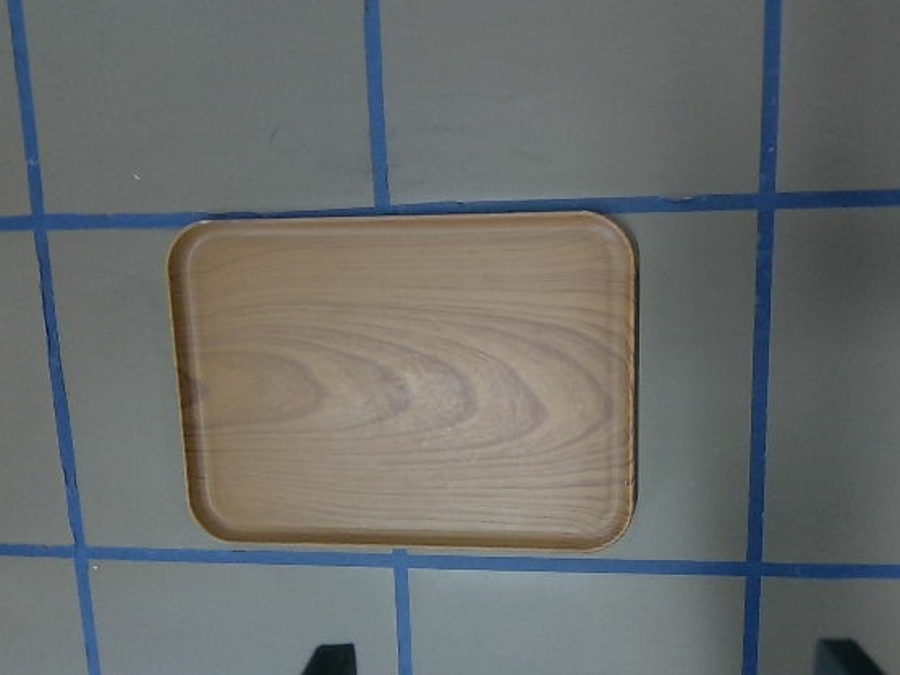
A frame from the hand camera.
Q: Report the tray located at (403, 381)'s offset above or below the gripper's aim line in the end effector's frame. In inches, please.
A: up by 1.0
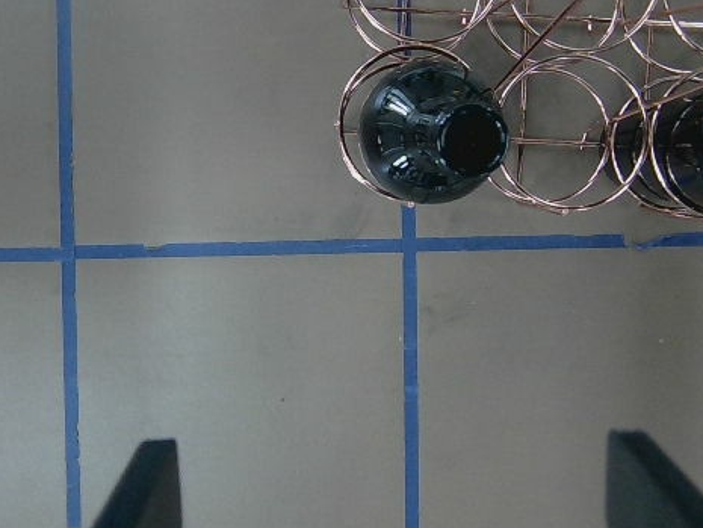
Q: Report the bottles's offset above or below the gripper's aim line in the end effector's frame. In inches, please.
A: up by 2.7
